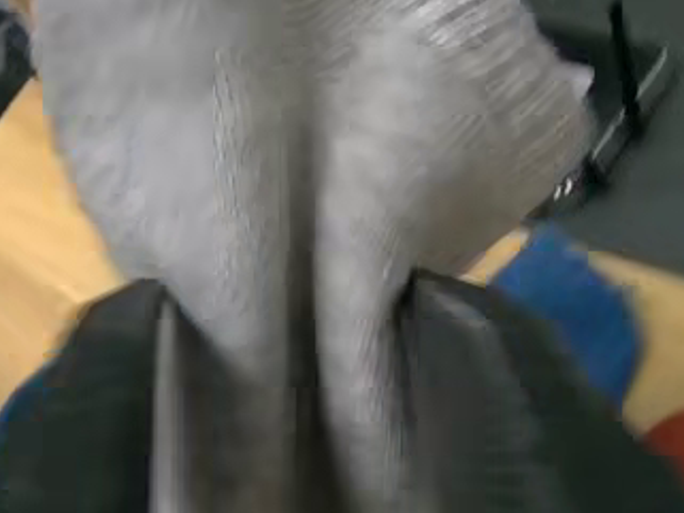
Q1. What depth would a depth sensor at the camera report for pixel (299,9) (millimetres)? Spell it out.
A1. ninety-six millimetres

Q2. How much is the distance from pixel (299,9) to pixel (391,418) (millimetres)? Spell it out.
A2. forty-eight millimetres

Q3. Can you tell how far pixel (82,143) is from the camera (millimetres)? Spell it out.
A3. one hundred two millimetres

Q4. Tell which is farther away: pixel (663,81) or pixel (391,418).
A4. pixel (663,81)

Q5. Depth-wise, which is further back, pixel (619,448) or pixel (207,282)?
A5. pixel (207,282)

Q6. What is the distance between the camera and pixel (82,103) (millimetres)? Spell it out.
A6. one hundred millimetres

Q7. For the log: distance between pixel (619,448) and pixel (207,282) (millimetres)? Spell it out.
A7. forty-six millimetres

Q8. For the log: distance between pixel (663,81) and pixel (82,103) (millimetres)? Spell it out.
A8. one thousand sixty millimetres

